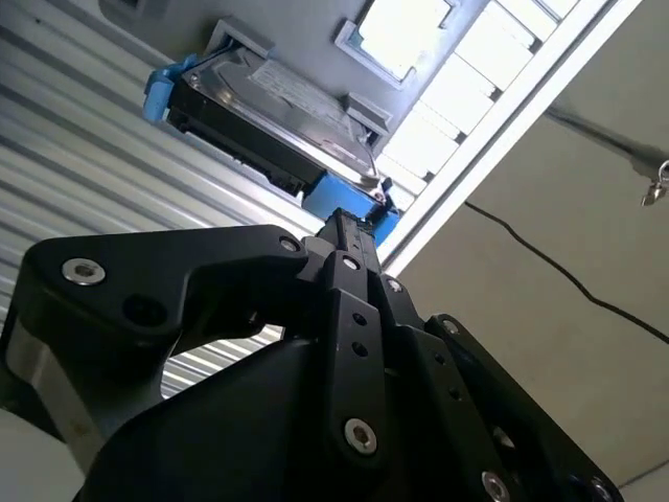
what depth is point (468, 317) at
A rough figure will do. 1.4 m.
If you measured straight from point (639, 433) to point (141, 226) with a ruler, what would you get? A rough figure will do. 2.3 m.
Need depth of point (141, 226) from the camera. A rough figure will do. 0.4 m.
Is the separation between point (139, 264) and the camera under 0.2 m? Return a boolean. True
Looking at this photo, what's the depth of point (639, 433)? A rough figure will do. 1.8 m.
